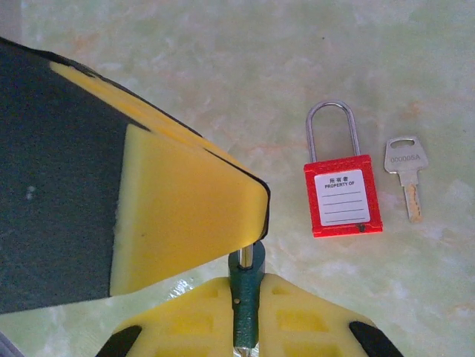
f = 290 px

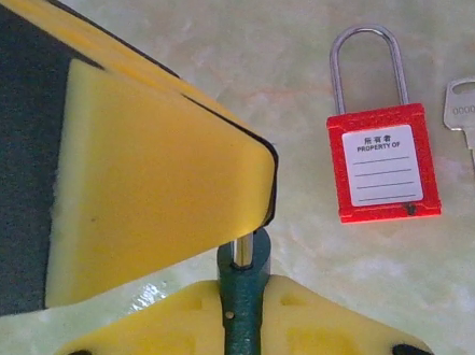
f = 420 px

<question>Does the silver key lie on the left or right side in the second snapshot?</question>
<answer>right</answer>
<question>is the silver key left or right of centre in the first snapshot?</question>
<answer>right</answer>
